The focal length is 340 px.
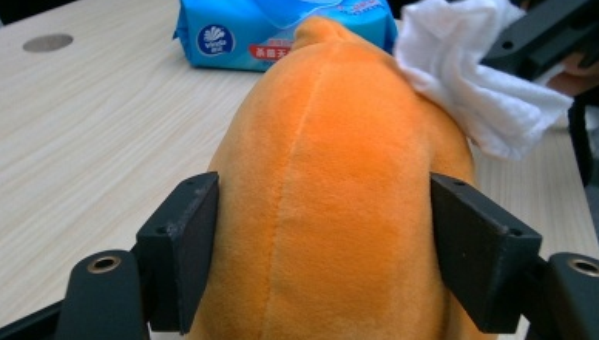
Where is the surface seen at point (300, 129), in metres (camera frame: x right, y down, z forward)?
(0.000, -0.010, 0.081)

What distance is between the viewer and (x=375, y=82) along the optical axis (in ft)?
0.300

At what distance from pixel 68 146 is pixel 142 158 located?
0.060m

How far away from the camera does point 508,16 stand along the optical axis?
0.320 feet

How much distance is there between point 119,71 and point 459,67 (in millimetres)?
321

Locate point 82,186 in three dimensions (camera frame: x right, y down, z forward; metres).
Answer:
(-0.143, 0.011, 0.215)

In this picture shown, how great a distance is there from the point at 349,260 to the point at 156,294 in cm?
4.1

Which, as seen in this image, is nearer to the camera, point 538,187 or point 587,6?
point 587,6

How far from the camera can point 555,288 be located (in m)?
0.060

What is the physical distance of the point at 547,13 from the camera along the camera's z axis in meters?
0.098

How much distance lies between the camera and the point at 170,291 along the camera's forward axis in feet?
0.219

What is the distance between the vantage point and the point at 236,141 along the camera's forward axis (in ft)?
0.293

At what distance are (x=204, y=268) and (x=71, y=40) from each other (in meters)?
0.408

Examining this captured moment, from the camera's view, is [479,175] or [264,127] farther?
[479,175]

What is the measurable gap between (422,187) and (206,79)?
0.274 m

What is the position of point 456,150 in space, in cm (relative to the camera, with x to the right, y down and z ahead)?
(4.6, -0.6, 10.0)

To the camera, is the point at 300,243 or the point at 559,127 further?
the point at 559,127

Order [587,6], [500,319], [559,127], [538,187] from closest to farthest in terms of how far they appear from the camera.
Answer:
[500,319], [587,6], [538,187], [559,127]

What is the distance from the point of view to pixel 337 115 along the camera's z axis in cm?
8.3

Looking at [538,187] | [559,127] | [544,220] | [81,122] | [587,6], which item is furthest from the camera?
[559,127]

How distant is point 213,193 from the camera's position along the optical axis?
87mm

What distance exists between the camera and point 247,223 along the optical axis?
0.079 m
